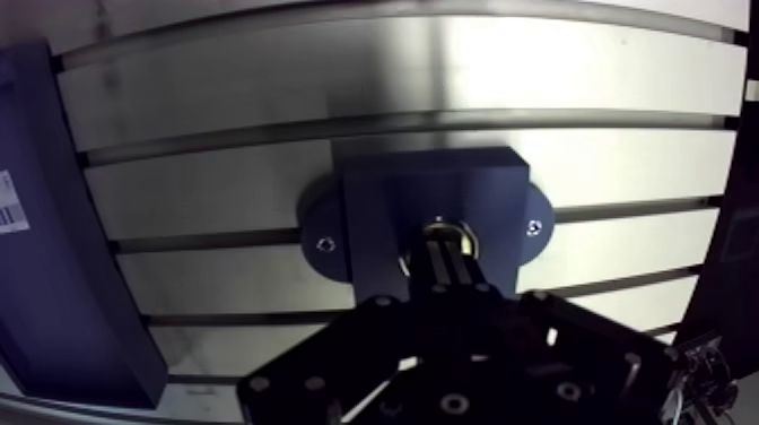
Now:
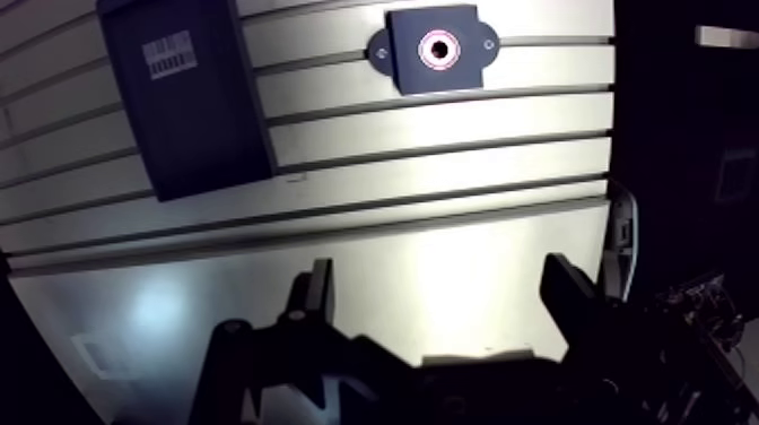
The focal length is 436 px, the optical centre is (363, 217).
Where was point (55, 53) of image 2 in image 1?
out of view
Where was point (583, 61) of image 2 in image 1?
[671, 235]
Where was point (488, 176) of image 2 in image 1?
hidden
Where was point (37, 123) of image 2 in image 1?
out of view
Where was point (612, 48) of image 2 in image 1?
[715, 211]
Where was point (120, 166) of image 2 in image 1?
out of view
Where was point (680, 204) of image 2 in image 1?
hidden
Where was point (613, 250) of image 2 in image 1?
out of view
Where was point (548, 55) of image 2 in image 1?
[625, 232]
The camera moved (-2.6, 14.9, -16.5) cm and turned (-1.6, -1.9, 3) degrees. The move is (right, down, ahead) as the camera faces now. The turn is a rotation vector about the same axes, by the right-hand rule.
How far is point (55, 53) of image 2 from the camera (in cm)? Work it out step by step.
Same point in image 1: out of view, so can't triangulate
Depth ≈ 34.5 cm
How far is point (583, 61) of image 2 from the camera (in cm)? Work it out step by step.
Same point in image 1: (671, 235)
Lens distortion: too large to triangulate
Depth ≈ 36.9 cm
